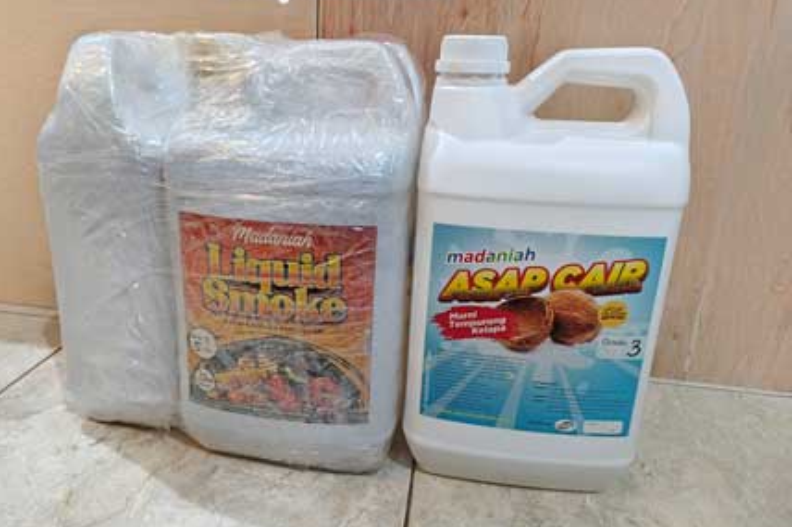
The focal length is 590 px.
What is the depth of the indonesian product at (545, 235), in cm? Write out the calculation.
Edges: (568, 48), (528, 486)
Real size ≈ 34.3 cm
Size in pixels = √((568 − 528)² + (486 − 48)²) = 440 px
Depth = focal length × real size / size in pixels = 590 × 34.3 / 440 = 46.0 cm
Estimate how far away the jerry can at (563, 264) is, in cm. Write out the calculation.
Edges: (563, 50), (531, 487)
Real size ≈ 34.2 cm
Size in pixels = √((563 − 531)² + (487 − 50)²) = 438 px
Depth = focal length × real size / size in pixels = 590 × 34.2 / 438 = 46.1 cm
